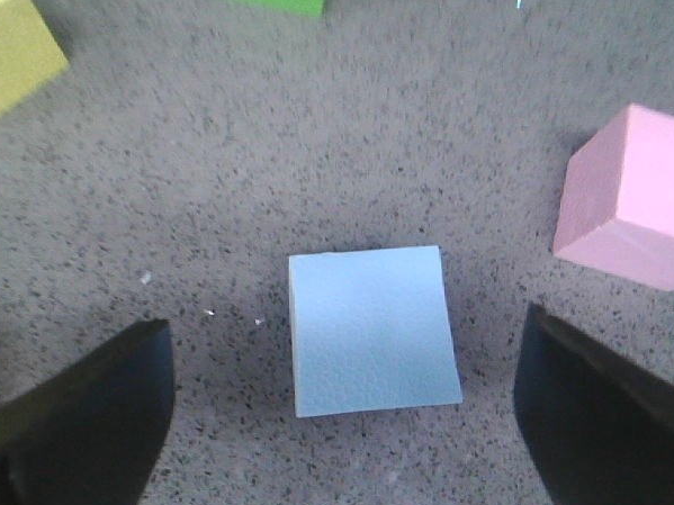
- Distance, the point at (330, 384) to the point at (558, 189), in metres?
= 0.177
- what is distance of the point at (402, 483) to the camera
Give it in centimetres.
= 25.1
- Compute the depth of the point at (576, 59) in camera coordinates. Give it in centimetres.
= 32.6
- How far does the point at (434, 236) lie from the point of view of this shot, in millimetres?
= 286
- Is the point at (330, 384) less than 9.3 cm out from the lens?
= No
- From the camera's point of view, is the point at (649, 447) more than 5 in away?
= No
